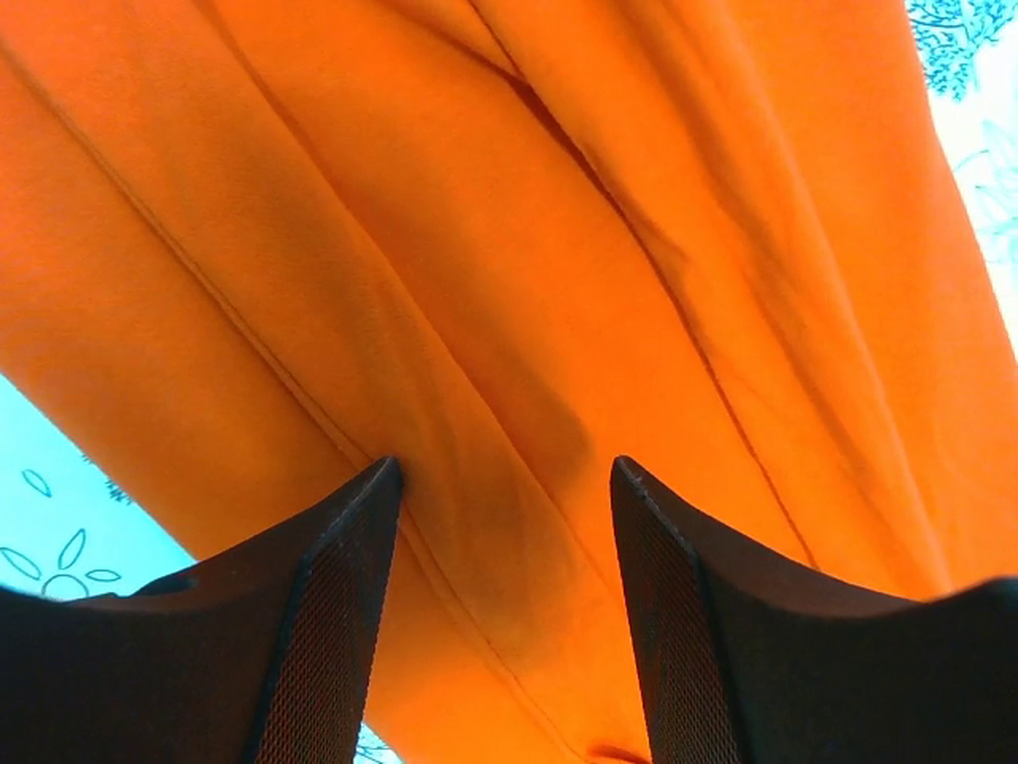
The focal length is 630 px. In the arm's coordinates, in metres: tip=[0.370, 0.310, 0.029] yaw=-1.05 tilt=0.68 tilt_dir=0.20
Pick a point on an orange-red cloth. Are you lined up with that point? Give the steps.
Orange-red cloth: pixel (503, 245)
Going straight down, the gripper lands at: (501, 466)
Offset right in the image ~ 0.001 m
Offset up in the image ~ 0.052 m
Image right, in the arm's axes = (cos(yaw), sin(yaw)) = (cos(-1.05), sin(-1.05)) = (0.498, -0.867)
Image up, in the arm's axes = (-sin(yaw), cos(yaw)) = (0.867, 0.498)
Move = offset right * image right + offset up * image up = 0.001 * (0.498, -0.867) + 0.052 * (0.867, 0.498) = (0.046, 0.025) m
Target = tip + move = (0.370, 0.310) + (0.046, 0.025) = (0.416, 0.335) m
Distance to move = sqrt(0.046**2 + 0.025**2) = 0.052 m
Lined up (within 0.02 m)? 0.052 >= 0.02, so no
